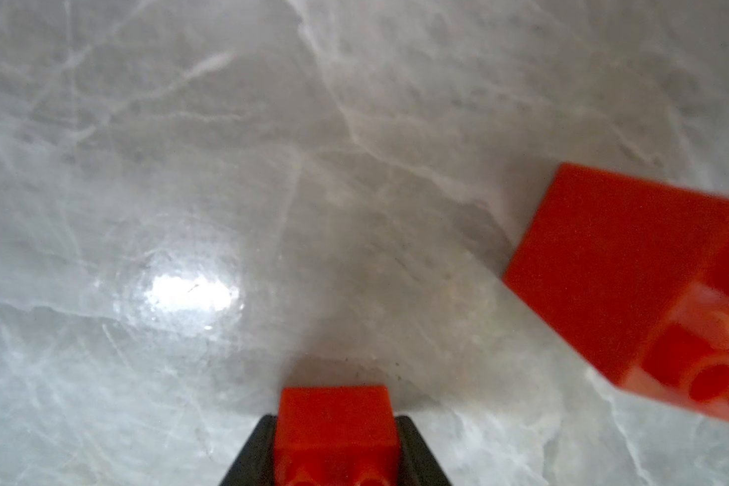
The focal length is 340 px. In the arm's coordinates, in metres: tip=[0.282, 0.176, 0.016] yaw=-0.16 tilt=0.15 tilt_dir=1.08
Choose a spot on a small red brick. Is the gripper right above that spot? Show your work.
Small red brick: at (334, 442)
Where the gripper would land: (337, 434)
Gap right in the picture ~ -0.002 m
Gap up in the picture ~ 0.010 m, after correcting for the viewing angle (in raw pixels, the point is below the landing spot)
Picture right, in the arm's axes = (cos(yaw), sin(yaw)) = (cos(-0.16), sin(-0.16)) = (0.987, -0.159)
Picture up, in the arm's axes = (-sin(yaw), cos(yaw)) = (0.159, 0.987)
Move = gap right * picture right + gap up * picture up = -0.002 * (0.987, -0.159) + 0.010 * (0.159, 0.987) = (0.000, 0.010) m
Target = tip + move = (0.282, 0.176) + (0.000, 0.010) = (0.282, 0.186) m
Distance to move = sqrt(0.000**2 + 0.010**2) = 0.010 m
Lined up (within 0.02 m)? 0.010 < 0.02, so yes
